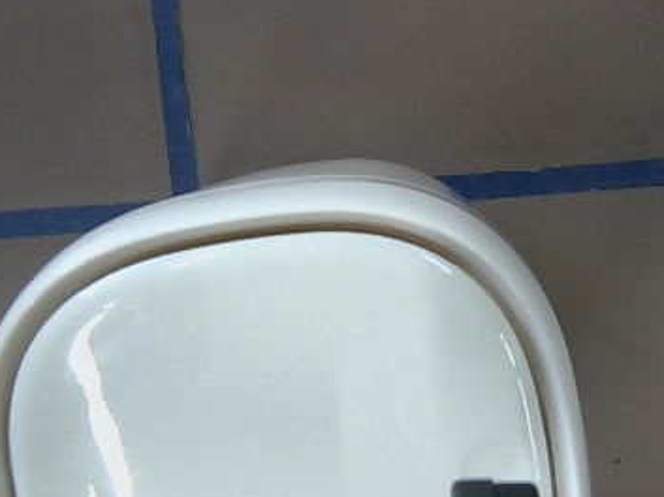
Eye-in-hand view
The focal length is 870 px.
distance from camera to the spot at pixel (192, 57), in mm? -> 308 mm
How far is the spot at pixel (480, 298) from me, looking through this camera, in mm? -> 181 mm
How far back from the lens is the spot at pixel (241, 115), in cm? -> 31.0 cm
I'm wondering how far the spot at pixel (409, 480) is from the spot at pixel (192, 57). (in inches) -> 7.0 in
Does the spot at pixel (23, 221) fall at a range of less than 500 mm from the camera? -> Yes
